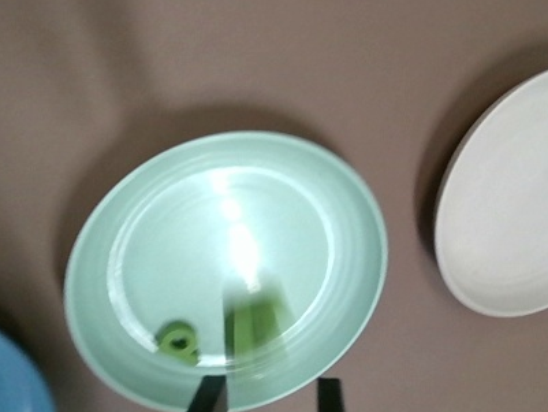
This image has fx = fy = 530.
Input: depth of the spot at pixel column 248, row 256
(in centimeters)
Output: It's about 34.5 cm away.
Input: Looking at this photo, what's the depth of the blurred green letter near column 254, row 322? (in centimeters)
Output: 36.4 cm, roughly.
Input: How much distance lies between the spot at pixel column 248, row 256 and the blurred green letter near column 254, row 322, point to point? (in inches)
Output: About 2.0 in, straight-line.
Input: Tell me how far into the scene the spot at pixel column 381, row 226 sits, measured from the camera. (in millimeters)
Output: Close to 335 mm.
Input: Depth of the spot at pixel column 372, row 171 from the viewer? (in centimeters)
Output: 35.3 cm from the camera.
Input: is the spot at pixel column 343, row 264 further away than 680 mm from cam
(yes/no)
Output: no
